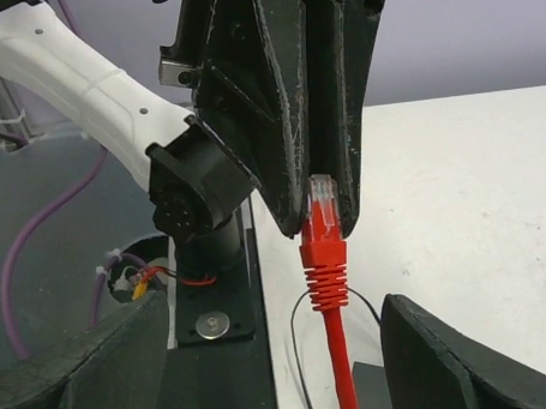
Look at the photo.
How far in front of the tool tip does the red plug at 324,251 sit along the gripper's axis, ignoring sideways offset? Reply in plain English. Projected onto the approach axis, the distance from the fingertips to the red plug at 324,251 comes to 0.8 in.
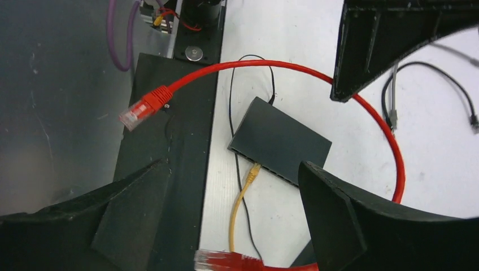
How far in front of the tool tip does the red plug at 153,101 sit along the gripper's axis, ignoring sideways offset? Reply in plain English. Projected onto the approach axis, the distance from the fingertips to the red plug at 153,101 comes to 1.9 in.
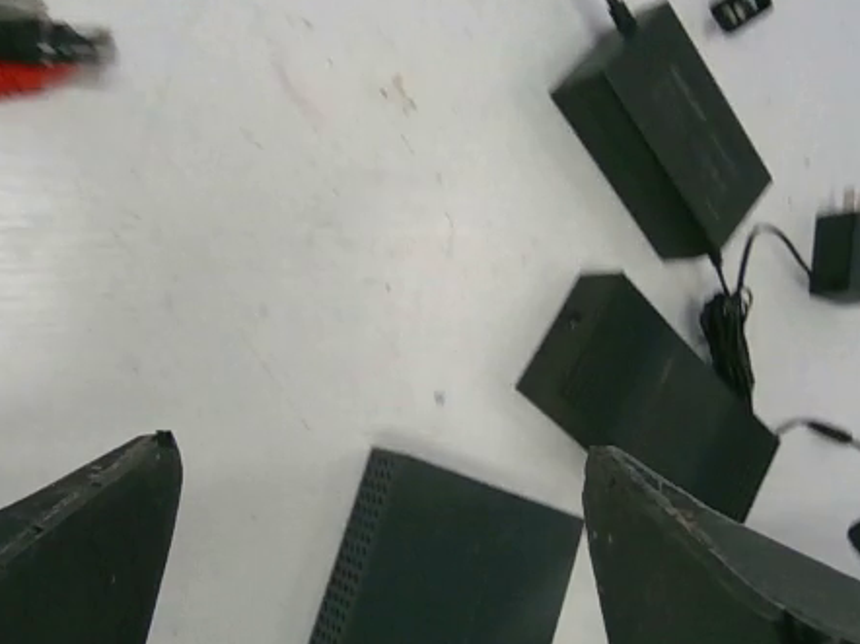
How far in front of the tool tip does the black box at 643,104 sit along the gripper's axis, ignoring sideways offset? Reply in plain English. Projected onto the approach axis, the distance from the fingertips to the black box at 643,104 comes to 9.5 in.
